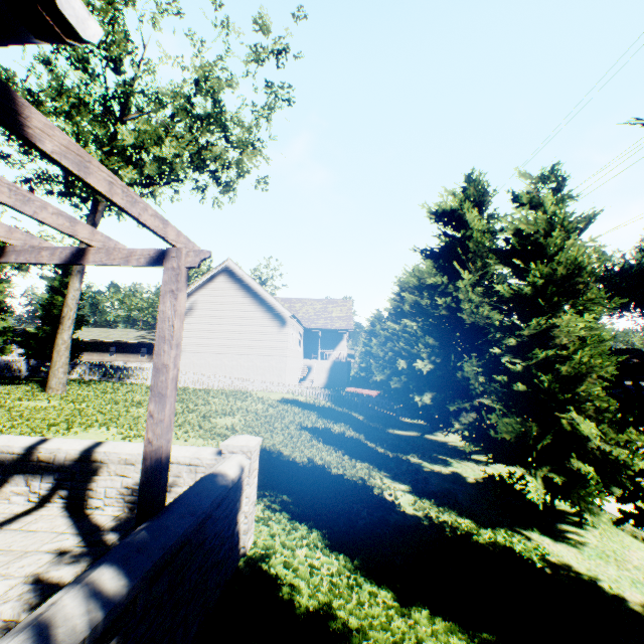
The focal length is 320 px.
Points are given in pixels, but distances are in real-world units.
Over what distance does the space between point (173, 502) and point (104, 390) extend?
18984 millimetres

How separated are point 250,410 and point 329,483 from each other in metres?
8.29

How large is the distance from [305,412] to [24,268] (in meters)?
51.8

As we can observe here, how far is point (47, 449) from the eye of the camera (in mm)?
4395

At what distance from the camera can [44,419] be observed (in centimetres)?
995

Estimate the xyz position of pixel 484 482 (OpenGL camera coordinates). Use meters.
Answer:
(4.29, -4.23, -8.49)

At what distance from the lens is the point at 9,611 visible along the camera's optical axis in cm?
256

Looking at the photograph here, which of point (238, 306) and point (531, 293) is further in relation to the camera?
point (238, 306)

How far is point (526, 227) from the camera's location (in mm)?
8391

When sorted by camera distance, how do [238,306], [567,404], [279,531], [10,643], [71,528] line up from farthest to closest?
[238,306] > [567,404] > [279,531] > [71,528] > [10,643]

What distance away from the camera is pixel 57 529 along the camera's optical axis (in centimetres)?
377

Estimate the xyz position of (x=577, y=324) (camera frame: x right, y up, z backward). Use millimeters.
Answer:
(6585, -65, -8312)

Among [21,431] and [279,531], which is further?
[21,431]

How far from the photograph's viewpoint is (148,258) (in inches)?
116

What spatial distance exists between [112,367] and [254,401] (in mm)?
14508

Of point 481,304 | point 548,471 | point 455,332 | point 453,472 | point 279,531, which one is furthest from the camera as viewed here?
point 455,332

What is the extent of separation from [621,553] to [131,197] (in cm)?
1026

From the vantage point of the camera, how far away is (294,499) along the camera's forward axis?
6711 millimetres

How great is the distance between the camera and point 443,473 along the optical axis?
36.5 ft

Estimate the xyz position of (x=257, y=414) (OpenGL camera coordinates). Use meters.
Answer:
(-2.96, -4.20, -14.70)

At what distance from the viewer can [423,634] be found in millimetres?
3588

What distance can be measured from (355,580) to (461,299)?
11.3m

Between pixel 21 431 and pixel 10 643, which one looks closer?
pixel 10 643
